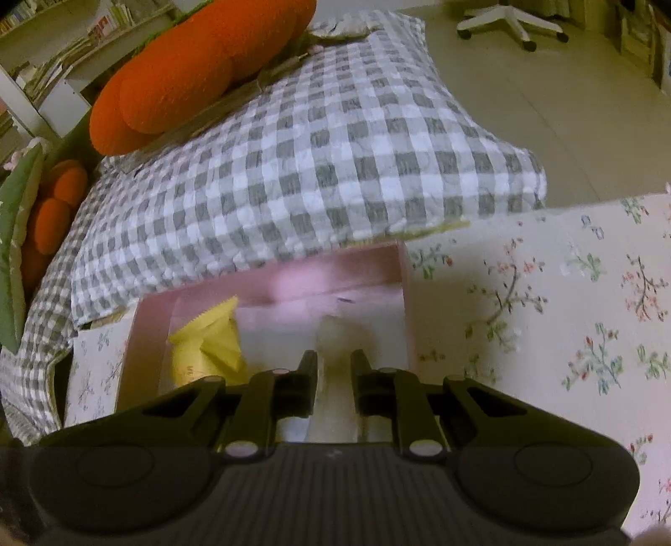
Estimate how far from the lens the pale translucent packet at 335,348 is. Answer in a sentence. Along the camera's viewing axis, the pale translucent packet at 335,348 is 21.7 cm out.
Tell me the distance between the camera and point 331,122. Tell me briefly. The distance from the camera to point 331,122 is 23.5 cm.
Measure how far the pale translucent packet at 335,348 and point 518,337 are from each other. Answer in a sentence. The estimated distance from point 518,337 to the pale translucent packet at 335,348 is 12.6 cm.
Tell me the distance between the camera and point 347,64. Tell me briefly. The depth at point 347,64 is 29.2 cm.
